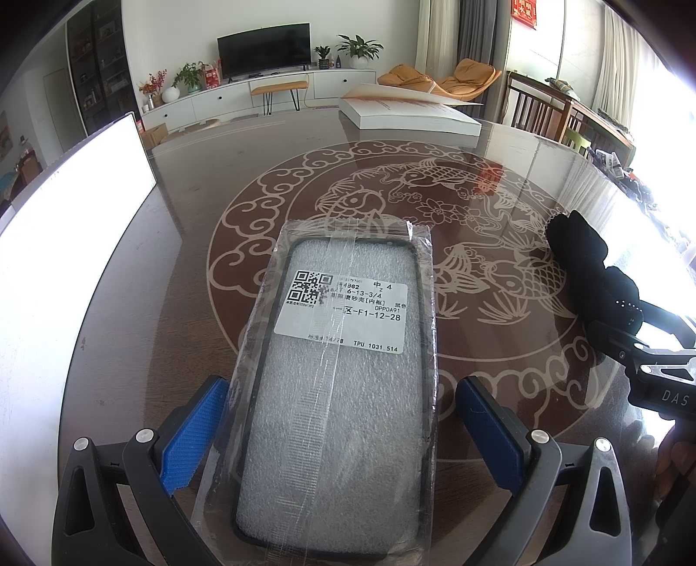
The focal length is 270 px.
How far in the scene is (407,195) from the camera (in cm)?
20.8

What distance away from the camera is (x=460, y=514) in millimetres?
79

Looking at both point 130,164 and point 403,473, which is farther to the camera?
point 130,164

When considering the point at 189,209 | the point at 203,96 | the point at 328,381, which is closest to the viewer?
the point at 328,381

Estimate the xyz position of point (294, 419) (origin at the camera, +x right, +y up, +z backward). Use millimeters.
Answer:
(-17, -43, -91)

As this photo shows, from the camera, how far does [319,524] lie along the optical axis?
67 millimetres

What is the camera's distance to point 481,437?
79mm

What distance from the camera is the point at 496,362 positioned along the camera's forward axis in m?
0.121

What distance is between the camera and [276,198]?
0.206 m

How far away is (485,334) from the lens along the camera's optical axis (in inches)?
5.16

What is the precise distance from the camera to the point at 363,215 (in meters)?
0.190

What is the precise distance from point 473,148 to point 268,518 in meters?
0.426

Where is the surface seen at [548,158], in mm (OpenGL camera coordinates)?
(387, 269, -333)

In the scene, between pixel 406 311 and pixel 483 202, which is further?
pixel 483 202

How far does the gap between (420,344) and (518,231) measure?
0.531ft

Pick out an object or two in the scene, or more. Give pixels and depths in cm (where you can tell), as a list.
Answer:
- glass-topped worktop (195, 183)
- bagged phone case (334, 369): 10.2 cm

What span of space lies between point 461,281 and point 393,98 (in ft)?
1.241

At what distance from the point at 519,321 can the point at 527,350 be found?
20mm
